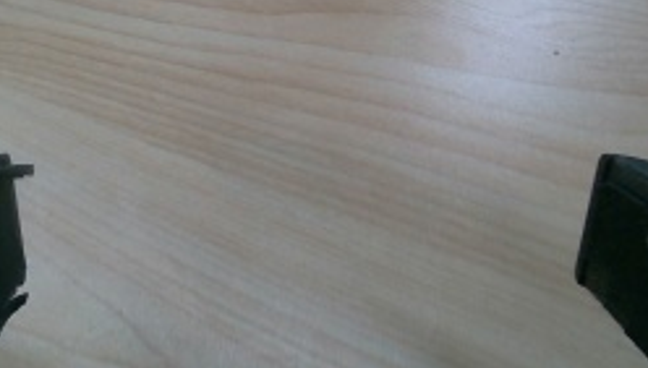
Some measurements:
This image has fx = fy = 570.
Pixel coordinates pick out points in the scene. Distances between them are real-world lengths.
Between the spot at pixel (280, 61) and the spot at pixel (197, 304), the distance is eight centimetres.
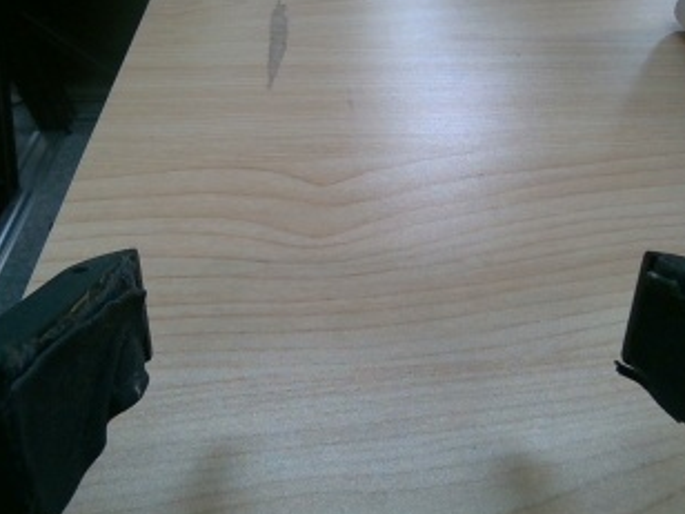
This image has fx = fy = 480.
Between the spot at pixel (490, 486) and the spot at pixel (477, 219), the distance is nine centimetres.
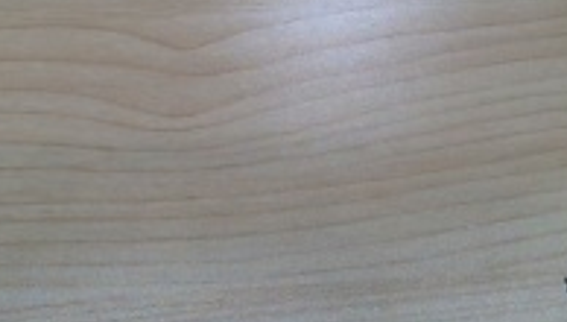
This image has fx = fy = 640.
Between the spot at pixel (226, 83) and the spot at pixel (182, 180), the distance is three centimetres.
